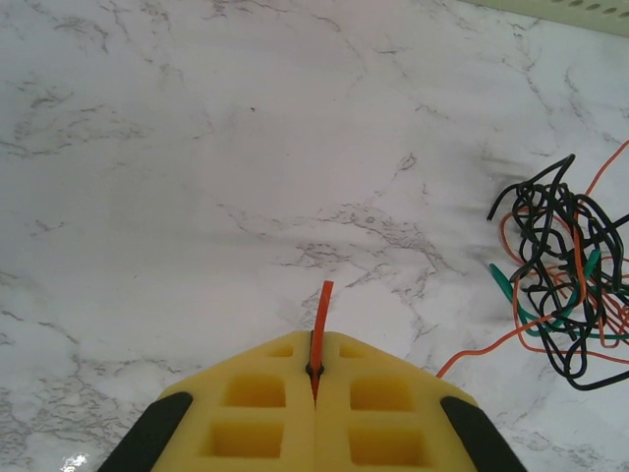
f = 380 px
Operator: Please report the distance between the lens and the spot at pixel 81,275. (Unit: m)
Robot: 0.182 meters
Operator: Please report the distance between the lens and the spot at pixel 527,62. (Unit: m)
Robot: 0.268 meters
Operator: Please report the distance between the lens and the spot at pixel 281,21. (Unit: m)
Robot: 0.221 meters
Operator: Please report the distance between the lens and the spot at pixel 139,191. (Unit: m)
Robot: 0.193 meters
